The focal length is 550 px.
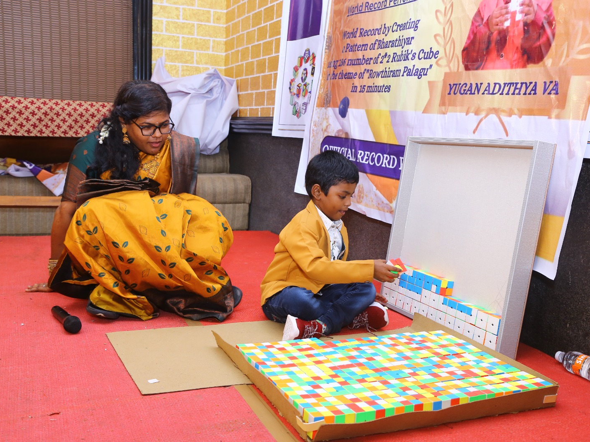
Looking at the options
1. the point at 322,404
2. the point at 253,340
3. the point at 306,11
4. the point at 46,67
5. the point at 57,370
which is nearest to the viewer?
the point at 322,404

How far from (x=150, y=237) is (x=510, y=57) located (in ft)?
4.62

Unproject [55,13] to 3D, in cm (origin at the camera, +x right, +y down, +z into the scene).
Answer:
(-183, -158, 420)

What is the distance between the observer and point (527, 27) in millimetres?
1854

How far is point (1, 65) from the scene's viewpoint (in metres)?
4.11

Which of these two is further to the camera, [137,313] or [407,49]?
[407,49]

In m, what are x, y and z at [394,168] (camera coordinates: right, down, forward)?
(0.44, -0.23, 2.47)

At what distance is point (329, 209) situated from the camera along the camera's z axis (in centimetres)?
197

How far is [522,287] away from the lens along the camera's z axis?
1761mm

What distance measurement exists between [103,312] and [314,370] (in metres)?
0.89

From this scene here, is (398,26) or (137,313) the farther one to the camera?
(398,26)

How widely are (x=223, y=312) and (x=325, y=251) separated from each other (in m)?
0.47

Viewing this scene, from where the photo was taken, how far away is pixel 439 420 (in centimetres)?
135

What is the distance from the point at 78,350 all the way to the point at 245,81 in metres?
2.94

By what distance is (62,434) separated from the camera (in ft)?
3.94

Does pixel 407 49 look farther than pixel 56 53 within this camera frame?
No

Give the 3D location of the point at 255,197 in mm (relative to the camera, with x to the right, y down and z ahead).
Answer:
(-297, -175, 4110)

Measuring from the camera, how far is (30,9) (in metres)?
4.12

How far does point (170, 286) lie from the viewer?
2.03 meters

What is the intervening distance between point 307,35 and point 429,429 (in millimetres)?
2502

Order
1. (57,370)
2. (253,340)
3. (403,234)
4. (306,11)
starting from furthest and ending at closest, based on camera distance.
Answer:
(306,11)
(403,234)
(253,340)
(57,370)

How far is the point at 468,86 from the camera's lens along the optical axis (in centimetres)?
207

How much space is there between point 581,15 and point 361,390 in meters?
1.29
